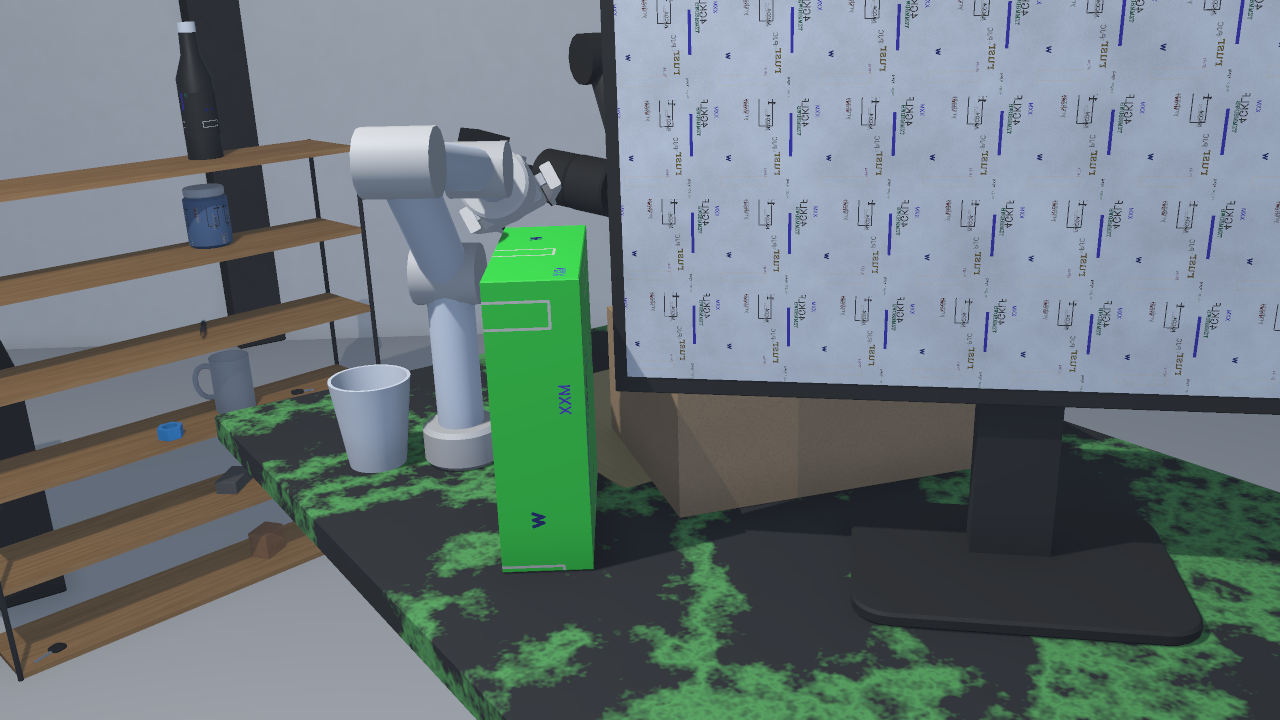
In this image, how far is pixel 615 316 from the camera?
2.552ft

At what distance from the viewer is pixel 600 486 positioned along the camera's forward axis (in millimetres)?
943

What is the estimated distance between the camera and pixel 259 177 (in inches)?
134.18

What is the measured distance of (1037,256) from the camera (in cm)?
71.2

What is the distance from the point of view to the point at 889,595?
2.445 ft

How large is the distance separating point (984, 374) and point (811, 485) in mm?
210

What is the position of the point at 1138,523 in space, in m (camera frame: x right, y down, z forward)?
(0.370, 0.121, 0.830)

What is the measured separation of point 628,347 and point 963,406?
317mm

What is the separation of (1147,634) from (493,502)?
1.620 feet

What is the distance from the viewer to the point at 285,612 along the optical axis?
201.3 cm

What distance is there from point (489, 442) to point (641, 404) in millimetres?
142

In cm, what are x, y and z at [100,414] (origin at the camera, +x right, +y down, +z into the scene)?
(-144.7, 14.6, 299.8)

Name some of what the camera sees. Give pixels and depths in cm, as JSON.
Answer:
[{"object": "cup", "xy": [373, 415], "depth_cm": 95.9}, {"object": "box", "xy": [541, 397], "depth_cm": 76.5}]

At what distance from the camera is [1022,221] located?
707 mm

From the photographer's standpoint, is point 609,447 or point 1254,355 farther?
point 609,447

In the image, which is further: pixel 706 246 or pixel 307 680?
pixel 307 680

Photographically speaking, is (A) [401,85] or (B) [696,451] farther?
(A) [401,85]

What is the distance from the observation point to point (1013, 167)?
0.697 m
